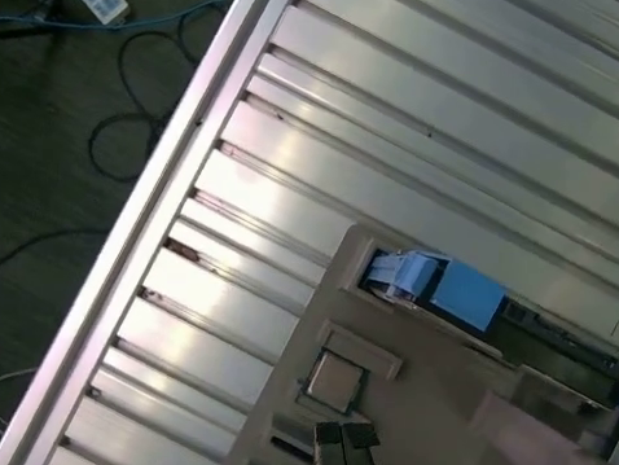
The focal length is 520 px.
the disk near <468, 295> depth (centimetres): 21
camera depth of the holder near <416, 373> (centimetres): 36
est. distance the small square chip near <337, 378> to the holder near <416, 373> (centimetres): 6
